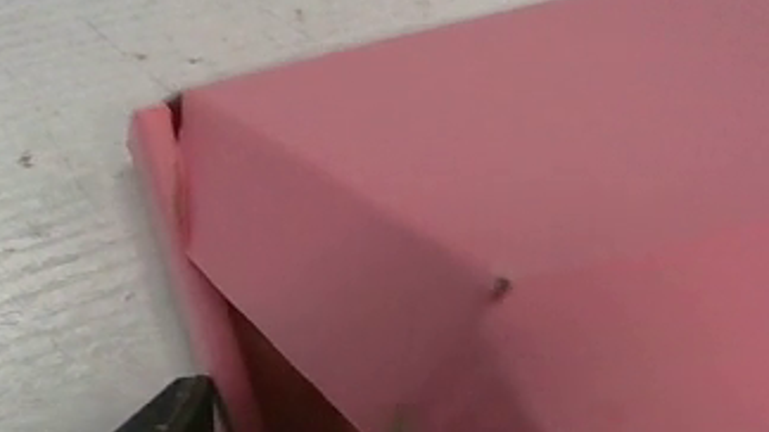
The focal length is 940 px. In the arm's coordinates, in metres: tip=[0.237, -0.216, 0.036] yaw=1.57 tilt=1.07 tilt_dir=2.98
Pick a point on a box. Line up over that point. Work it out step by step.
Box: at (656, 245)
Where the gripper would land: (286, 407)
Error right in the image ≈ 0.021 m
Error up in the image ≈ 0.013 m
Image right, in the arm's axes = (cos(yaw), sin(yaw)) = (cos(1.57), sin(1.57)) = (0.001, 1.000)
Image up, in the arm's axes = (-sin(yaw), cos(yaw)) = (-1.000, 0.001)
Move = error right · image right + error up · image up = 0.021 · (0.001, 1.000) + 0.013 · (-1.000, 0.001) = (-0.013, 0.021) m
Goal = tip + move = (0.237, -0.216) + (-0.013, 0.021) = (0.224, -0.195) m
Length of the move = √((-0.013)² + 0.021²) = 0.025 m
Lined up before moving (within 0.02 m)? 0.025 ≥ 0.02, so no
